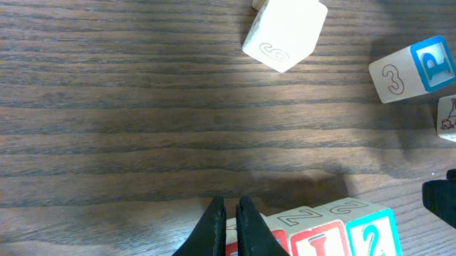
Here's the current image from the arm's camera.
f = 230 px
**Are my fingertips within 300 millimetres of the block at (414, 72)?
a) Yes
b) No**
a

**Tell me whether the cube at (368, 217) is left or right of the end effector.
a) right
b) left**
a

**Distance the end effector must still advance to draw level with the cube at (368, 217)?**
11 millimetres

